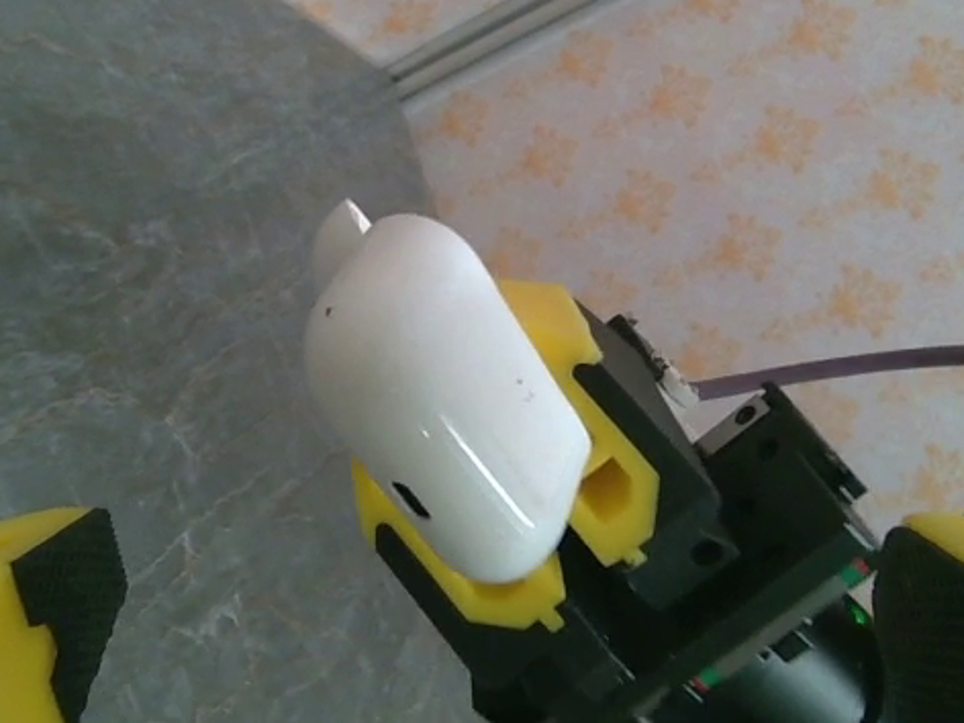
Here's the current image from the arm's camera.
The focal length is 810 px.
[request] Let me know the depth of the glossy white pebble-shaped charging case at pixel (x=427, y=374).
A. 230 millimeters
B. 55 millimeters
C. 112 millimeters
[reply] C
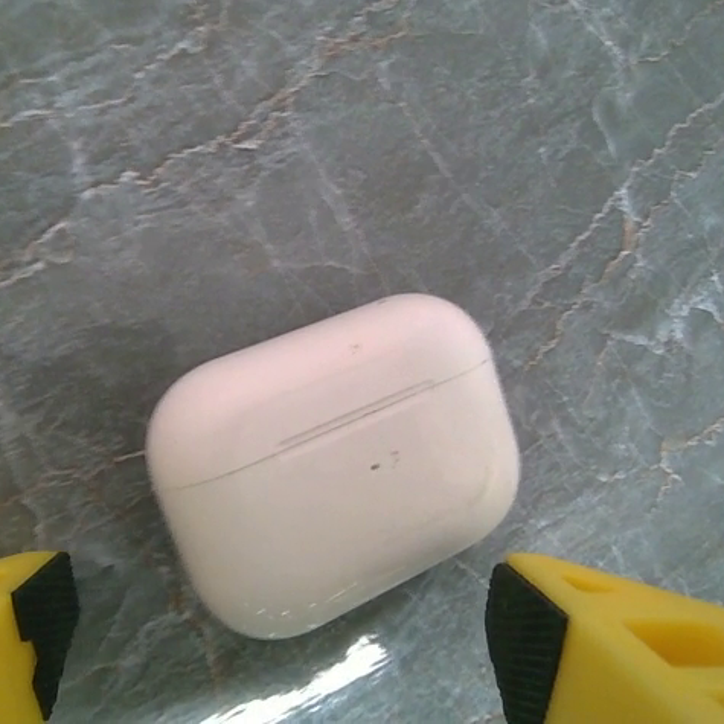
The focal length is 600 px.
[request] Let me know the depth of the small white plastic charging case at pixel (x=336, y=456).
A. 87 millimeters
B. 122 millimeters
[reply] A
